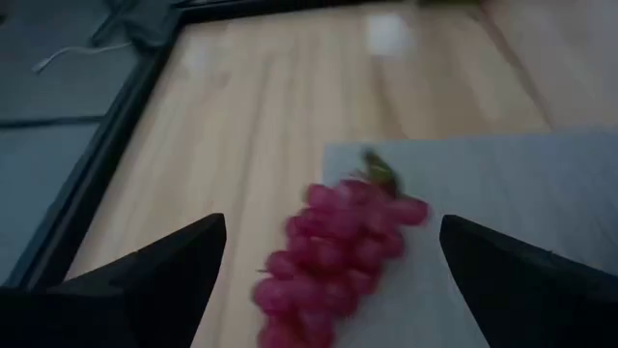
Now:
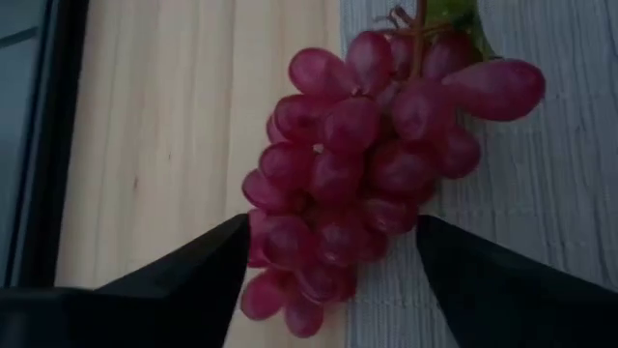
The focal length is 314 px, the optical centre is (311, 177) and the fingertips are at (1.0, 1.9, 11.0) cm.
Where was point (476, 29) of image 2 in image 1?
[396, 185]
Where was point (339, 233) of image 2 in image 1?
[335, 289]
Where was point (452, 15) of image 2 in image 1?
[386, 178]
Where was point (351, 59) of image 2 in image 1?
[340, 192]
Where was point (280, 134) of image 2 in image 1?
[298, 229]
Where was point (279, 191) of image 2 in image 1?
[293, 265]
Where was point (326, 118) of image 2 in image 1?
[328, 221]
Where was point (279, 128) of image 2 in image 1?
[297, 225]
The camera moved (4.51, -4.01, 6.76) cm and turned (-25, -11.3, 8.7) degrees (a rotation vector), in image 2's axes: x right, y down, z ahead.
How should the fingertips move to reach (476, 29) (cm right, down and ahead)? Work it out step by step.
Match in image 1: (396, 185)
Lens distortion: small
With the camera's turn undone = (396, 185) rotated by (25, 11.3, -8.7) degrees = (470, 13)
Shift in y = 13 - 29 = -16 px
Pixels from centre = 13 - 177 = -164 px
Depth = (focal length * move down - pixels from centre * move ahead) / shift = (314 * (-4.01) - (-164) * 6.76) / (-16) = (-1259.14 - (-1108.64)) / (-16) = -150.5 / (-16) = 9.4 cm
Right of the camera = (x - centre x) * depth / focal length = (476 - 311) * 9.4 / 314 = 4.9 cm
Down from the camera = (y - centre y) * depth / focal length = (29 - 177) * 9.4 / 314 = -4.4 cm
Offset = (right, down, depth) - fingertips = (4.9, -4.4, 9.4) - (1.0, 1.9, 11.0) = (3.9, -6.3, -1.6) cm
Would closing now pinch that exact spot? no
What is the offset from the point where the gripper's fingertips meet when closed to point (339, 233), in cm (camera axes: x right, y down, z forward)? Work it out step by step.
Match in image 1: (335, 289)
Lens distortion: small
With the camera's turn undone = (335, 289) rotated by (25, 11.3, -8.7) degrees = (403, 139)
Shift in y = 139 - 233 = -94 px
Pixels from centre = 139 - 177 = -38 px
Depth = (focal length * move down - pixels from centre * move ahead) / shift = (314 * (-4.01) - (-38) * 6.76) / (-94) = (-1259.14 - (-256.88)) / (-94) = -1002.26 / (-94) = 10.7 cm
Right of the camera = (x - centre x) * depth / focal length = (339 - 311) * 10.7 / 314 = 1.0 cm
Down from the camera = (y - centre y) * depth / focal length = (233 - 177) * 10.7 / 314 = 1.9 cm
Offset = (right, down, depth) - fingertips = (1.0, 1.9, 10.7) - (1.0, 1.9, 11.0) = (0.0, 0.0, -0.3) cm
Would closing now pinch that exact spot? yes
